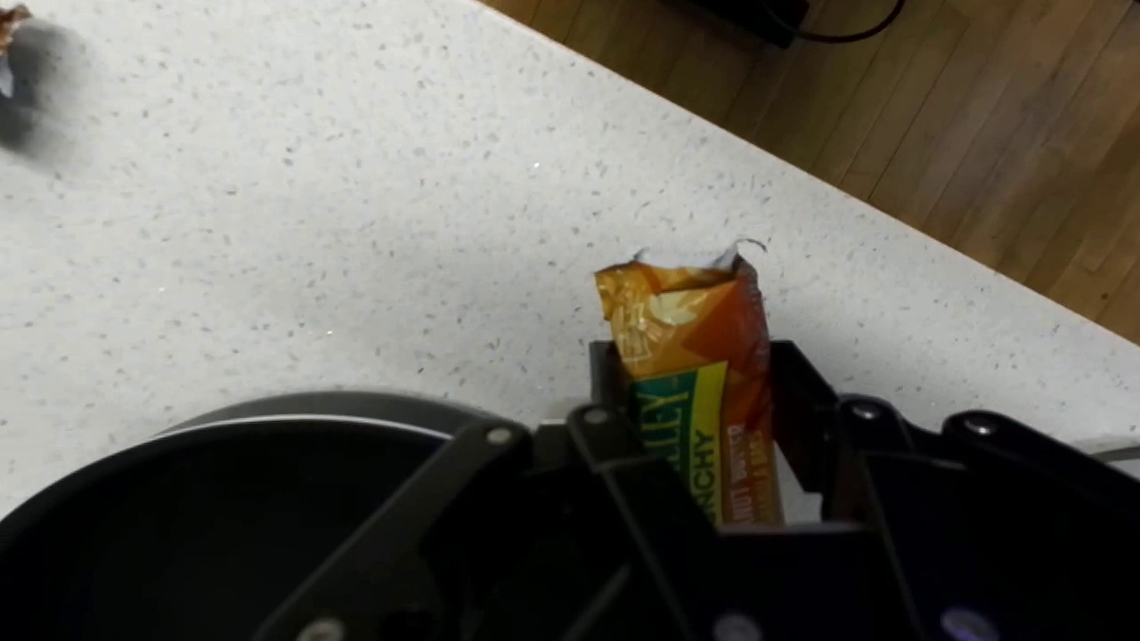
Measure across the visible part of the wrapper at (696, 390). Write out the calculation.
Physical size ~ 3.3 cm
Edge pixels: (640, 405), (768, 372)
Size in pixels = sqrt((768 - 640)**2 + (405 - 372)**2) = 132 px
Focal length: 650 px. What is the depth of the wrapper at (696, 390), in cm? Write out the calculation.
Depth = focal length * physical size / size in pixels = 650 * 3.3 / 132 = 16.2 cm
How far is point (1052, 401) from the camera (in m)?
0.281
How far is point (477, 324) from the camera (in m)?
0.254
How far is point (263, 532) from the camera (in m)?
0.265
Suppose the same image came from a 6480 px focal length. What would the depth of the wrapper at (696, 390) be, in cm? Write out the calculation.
Depth = focal length * physical size / size in pixels = 6480 * 3.3 / 132 = 162.0 cm
